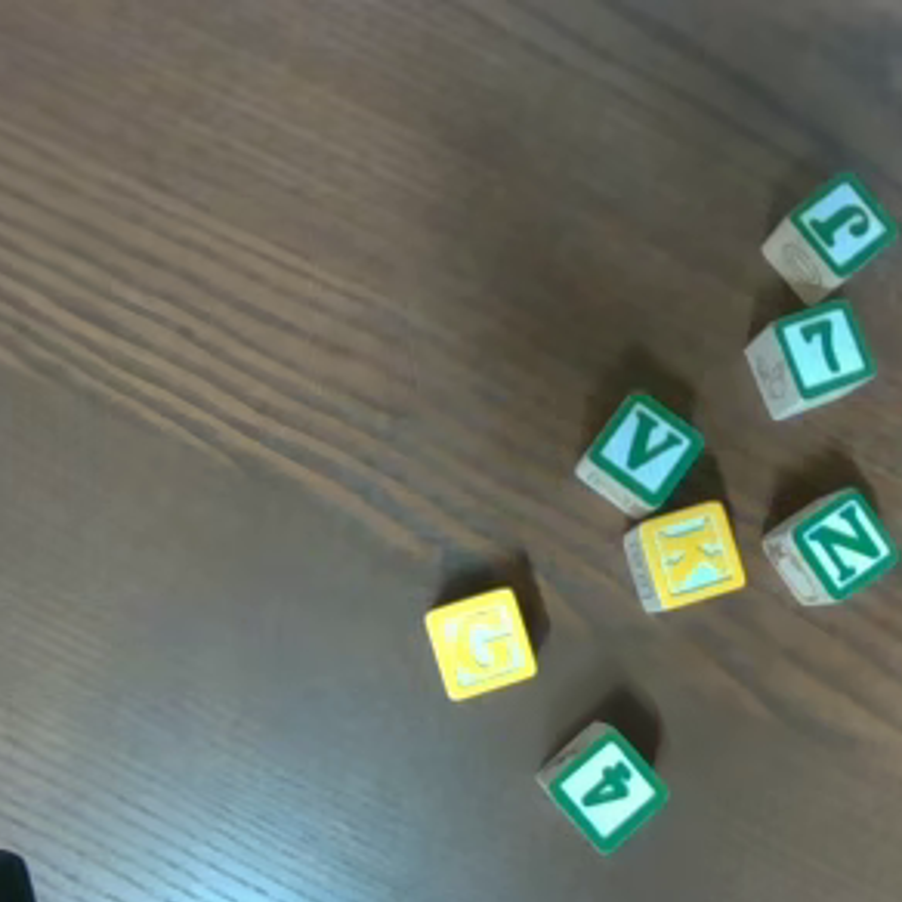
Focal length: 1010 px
Q: Which way in the image, up or down, should the robot move the yellow-topped cube at (483,647) to put it at the green-framed cube at (640,458)?
A: Up
Q: If the green-framed cube at (640,458) were picked up and set down at the yellow-topped cube at (483,647), which way would it have moved across the image: left or right?
A: Left
Q: Does the yellow-topped cube at (483,647) stay within the width that fits between gripper fingers opened to 1 centimetre?
A: No
Q: Is a finger opening of 2 centimetres too small for the green-framed cube at (640,458)?
A: Yes
